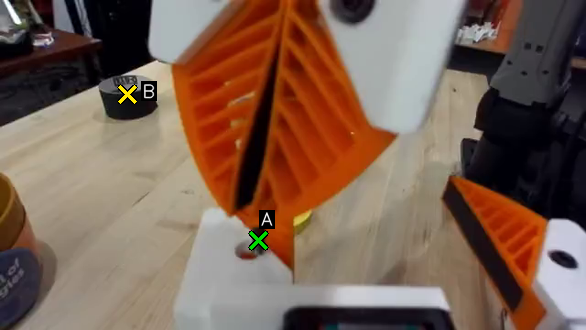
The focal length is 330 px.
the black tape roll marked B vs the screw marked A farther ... black tape roll
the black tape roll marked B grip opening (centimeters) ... 8.4
